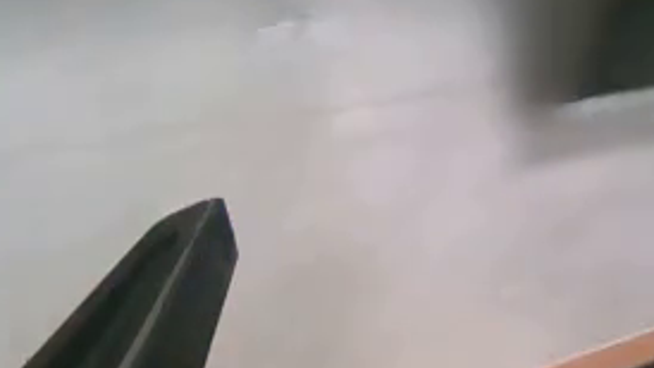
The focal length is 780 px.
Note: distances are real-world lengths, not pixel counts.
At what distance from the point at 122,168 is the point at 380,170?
251 mm

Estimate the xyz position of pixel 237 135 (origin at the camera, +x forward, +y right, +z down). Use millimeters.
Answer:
(767, -80, -45)

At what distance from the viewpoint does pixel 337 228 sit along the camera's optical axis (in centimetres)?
82.8

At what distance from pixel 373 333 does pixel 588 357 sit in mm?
329

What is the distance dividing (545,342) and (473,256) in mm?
182

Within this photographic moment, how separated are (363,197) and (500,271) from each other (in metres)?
0.21

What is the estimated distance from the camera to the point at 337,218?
0.82 metres

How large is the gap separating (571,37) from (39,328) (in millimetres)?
625

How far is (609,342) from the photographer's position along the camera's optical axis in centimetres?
102.6

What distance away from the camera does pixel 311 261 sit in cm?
82.8

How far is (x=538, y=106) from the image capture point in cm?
88.2

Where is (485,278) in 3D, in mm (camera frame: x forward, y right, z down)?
(916, 191, 112)

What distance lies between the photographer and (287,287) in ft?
2.71

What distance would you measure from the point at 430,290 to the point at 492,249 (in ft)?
0.30

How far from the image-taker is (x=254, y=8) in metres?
0.74

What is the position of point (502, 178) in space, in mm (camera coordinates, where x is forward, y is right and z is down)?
(888, 203, -8)

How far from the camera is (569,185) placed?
92.6 cm

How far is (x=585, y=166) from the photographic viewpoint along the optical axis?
3.047 ft
